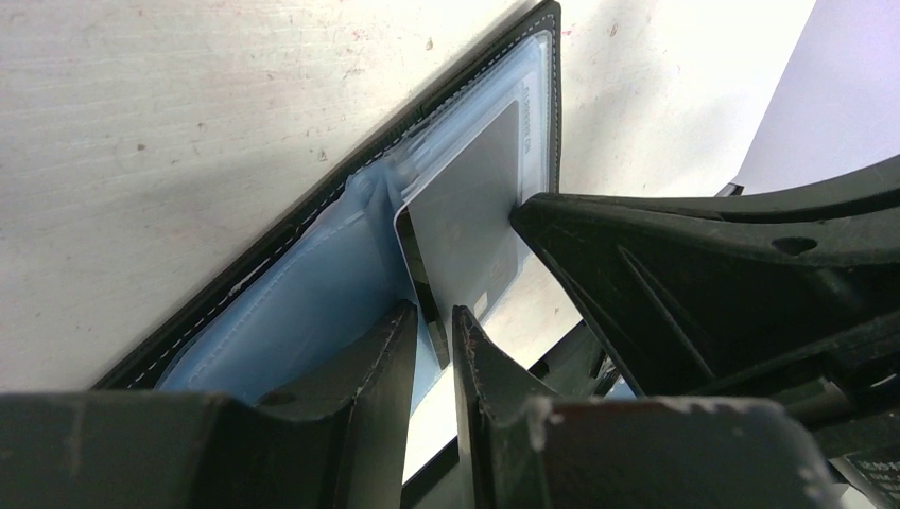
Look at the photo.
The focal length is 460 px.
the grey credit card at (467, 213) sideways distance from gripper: 1.1 centimeters right.
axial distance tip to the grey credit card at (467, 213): 2.1 centimeters.
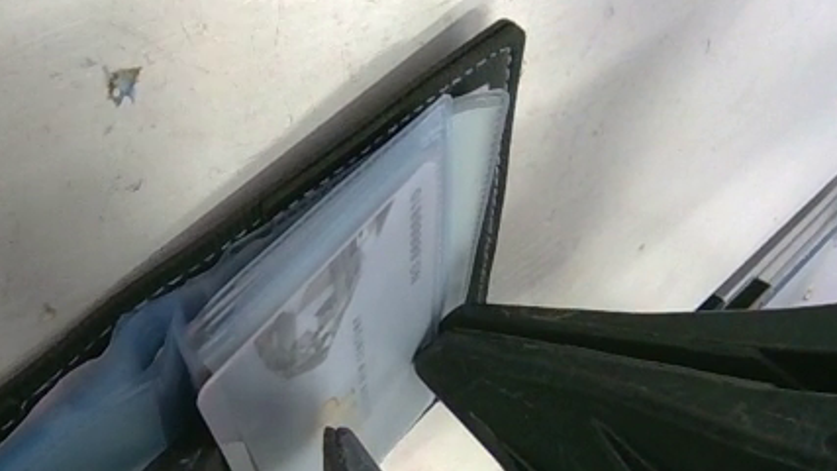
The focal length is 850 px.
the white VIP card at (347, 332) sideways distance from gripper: 1.4 centimeters right.
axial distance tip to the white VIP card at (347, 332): 2.0 centimeters.
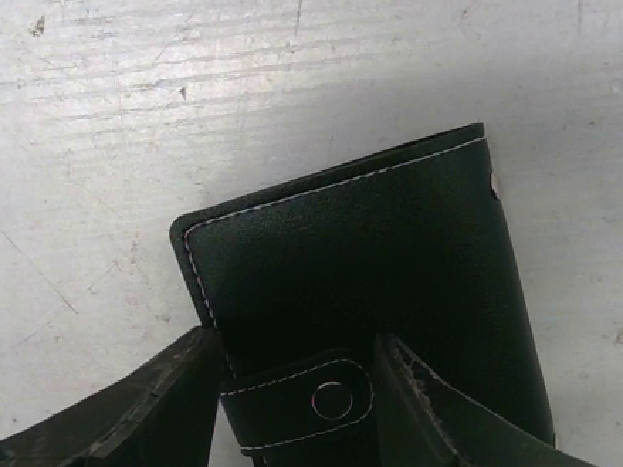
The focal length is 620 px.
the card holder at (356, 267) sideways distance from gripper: 1.5 centimeters right.
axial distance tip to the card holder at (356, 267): 1.2 centimeters.
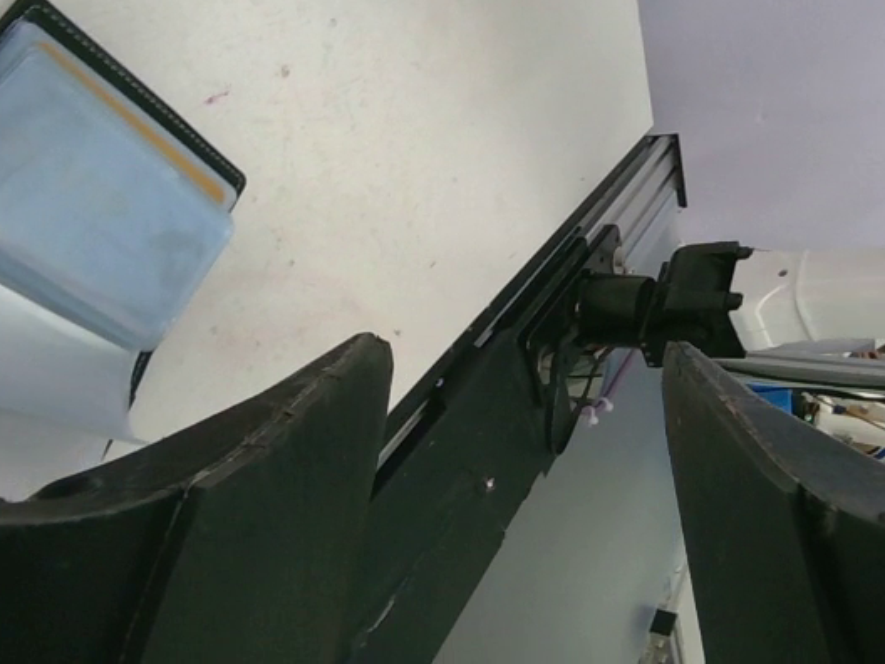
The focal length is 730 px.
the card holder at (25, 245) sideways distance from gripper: 16.2 centimeters left.
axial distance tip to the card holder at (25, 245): 6.8 centimeters.
